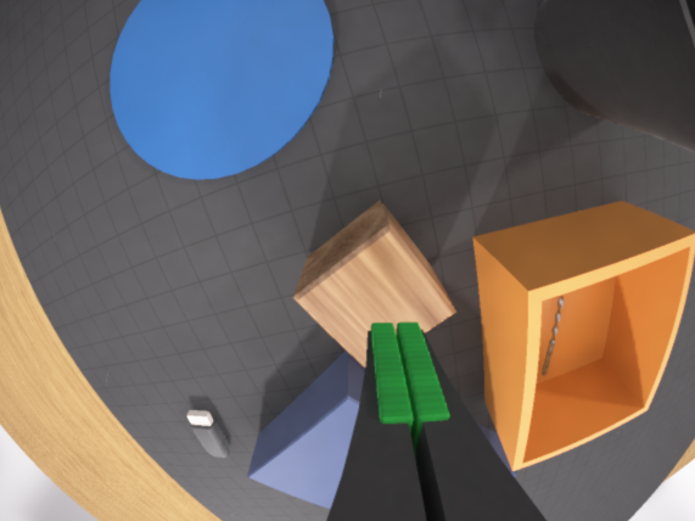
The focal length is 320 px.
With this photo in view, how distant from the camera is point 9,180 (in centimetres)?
11.6

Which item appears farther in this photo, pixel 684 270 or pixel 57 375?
pixel 57 375

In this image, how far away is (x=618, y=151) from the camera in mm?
109

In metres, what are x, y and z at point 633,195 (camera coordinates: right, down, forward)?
(0.143, -0.034, 0.116)

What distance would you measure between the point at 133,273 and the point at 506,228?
17.5 cm

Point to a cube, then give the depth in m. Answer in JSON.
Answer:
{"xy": [370, 281], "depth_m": 0.095}

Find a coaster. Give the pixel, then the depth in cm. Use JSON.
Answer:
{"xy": [219, 72], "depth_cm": 10.1}

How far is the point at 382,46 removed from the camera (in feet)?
0.33

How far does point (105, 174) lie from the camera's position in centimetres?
11.8

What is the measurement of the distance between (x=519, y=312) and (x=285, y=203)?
93 mm

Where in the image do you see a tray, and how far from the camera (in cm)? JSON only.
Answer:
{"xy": [593, 325], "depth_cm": 14.0}

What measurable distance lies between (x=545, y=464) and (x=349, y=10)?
324 millimetres

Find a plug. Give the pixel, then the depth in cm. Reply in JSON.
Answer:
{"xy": [208, 433], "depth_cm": 16.4}

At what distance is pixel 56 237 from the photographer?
0.13m

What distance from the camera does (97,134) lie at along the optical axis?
11.1 cm

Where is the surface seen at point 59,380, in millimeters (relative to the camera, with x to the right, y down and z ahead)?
(-1746, 698, 1311)

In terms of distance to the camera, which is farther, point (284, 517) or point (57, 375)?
point (57, 375)

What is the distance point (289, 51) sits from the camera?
3.89 inches

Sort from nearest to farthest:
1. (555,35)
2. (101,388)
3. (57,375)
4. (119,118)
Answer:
(555,35), (119,118), (101,388), (57,375)

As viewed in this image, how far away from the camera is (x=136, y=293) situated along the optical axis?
0.14m

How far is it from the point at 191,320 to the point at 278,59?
0.403 feet
